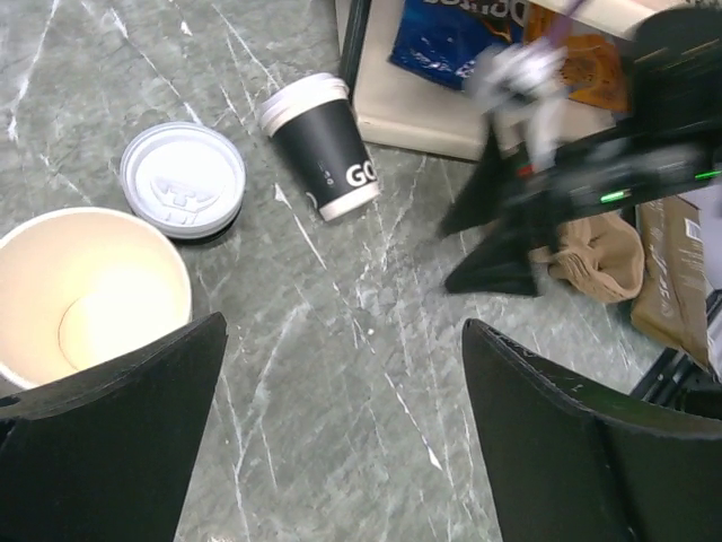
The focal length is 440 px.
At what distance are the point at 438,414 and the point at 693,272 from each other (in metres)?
0.483

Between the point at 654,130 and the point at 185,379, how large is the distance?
0.307 metres

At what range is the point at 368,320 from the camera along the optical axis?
1.452 feet

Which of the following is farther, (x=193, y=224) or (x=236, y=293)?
(x=236, y=293)

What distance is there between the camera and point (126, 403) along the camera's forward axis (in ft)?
0.286

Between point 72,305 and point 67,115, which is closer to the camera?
point 72,305

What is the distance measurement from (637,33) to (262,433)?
1.278ft

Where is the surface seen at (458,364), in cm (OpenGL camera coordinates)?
(10.6, -9.7, -47.4)

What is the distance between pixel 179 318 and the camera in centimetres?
21.9

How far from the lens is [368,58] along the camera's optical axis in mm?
492

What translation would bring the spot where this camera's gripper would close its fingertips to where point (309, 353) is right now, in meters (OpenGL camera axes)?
(-0.040, -0.056, -0.260)

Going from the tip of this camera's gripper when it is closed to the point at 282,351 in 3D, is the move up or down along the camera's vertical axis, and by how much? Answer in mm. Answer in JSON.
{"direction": "down", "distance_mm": 53}

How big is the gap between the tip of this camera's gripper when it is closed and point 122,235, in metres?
0.143

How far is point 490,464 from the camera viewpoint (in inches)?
4.64

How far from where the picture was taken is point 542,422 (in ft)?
0.277

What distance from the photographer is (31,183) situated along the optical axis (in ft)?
1.146

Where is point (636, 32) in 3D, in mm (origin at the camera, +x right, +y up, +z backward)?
(166, 144, -261)

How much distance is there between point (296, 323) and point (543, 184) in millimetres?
240

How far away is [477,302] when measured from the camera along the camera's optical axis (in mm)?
507

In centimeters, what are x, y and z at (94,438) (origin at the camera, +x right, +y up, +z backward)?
(-4.7, -2.9, -7.7)

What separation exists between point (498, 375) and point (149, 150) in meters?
0.330

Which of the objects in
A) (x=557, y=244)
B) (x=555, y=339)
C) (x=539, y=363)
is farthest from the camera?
(x=555, y=339)

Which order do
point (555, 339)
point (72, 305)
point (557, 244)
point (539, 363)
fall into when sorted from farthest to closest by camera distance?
point (555, 339)
point (557, 244)
point (72, 305)
point (539, 363)

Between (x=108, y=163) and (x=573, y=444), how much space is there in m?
0.415

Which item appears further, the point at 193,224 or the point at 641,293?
the point at 641,293

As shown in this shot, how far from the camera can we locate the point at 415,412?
43.8 cm

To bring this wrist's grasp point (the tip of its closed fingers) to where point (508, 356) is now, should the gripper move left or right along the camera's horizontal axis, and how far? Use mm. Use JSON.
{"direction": "right", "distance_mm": 42}
